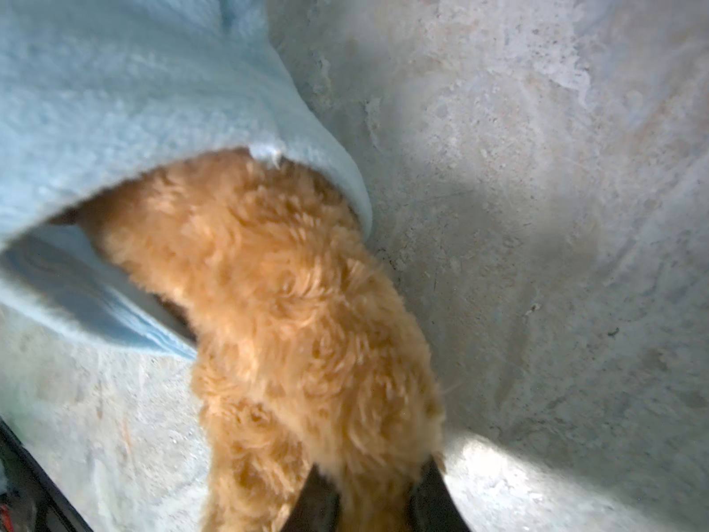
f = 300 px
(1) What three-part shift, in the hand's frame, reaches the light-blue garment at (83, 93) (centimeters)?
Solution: left by 5.5; up by 8.9; forward by 0.4
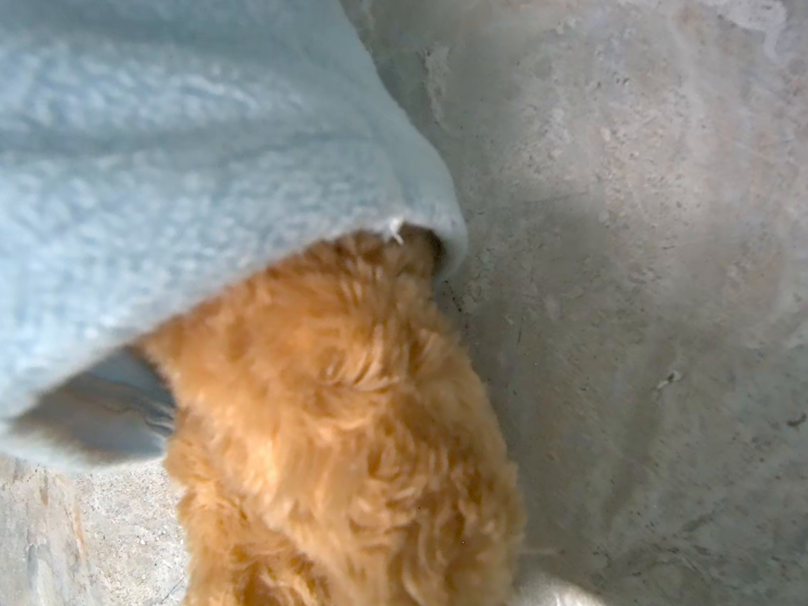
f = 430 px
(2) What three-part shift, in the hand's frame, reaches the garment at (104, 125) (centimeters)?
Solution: left by 3.7; up by 8.4; back by 0.4
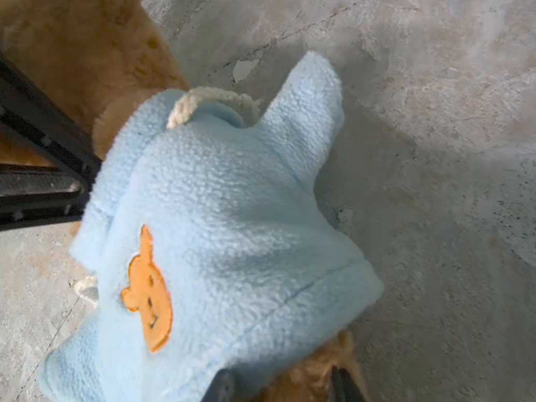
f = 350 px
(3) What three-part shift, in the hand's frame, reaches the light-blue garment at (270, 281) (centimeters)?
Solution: left by 0.1; up by 2.6; forward by 1.1
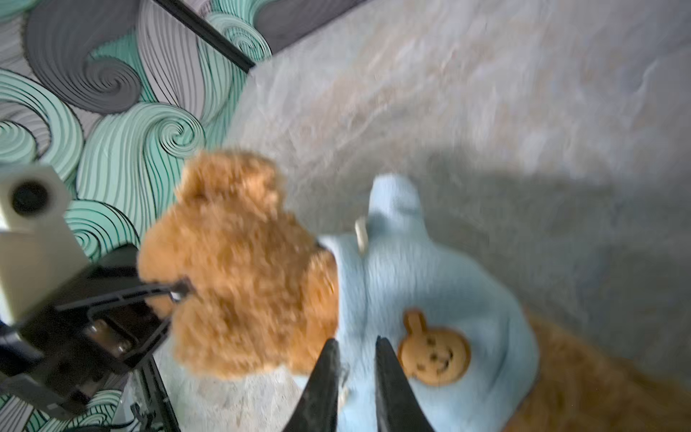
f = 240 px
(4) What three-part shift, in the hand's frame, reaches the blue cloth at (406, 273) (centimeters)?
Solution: right by 2.7; up by 0.7; forward by 3.4
